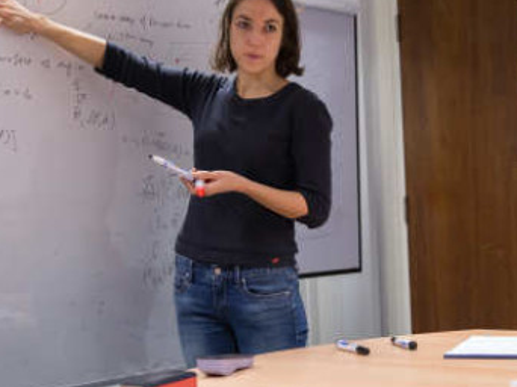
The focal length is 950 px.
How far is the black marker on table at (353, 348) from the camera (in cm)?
185.2
